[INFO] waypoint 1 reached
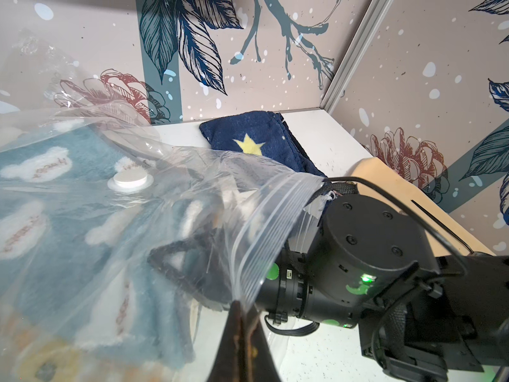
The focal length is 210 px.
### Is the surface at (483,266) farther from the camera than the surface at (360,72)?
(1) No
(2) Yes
(1)

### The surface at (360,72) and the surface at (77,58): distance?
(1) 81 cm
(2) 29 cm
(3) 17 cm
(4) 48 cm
(1)

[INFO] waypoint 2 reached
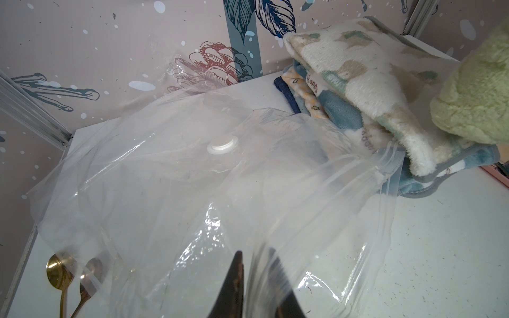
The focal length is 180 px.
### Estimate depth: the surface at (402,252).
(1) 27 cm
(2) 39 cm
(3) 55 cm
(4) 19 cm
(1)

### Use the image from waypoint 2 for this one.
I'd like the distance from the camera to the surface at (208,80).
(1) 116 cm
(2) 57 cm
(2)

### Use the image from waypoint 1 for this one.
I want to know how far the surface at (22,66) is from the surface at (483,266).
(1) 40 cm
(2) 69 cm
(2)

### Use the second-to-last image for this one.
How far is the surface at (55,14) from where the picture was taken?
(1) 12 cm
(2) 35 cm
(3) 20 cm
(2)

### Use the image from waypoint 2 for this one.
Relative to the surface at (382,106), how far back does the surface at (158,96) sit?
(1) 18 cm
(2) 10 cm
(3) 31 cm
(3)

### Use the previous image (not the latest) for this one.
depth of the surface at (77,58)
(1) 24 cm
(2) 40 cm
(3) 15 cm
(2)

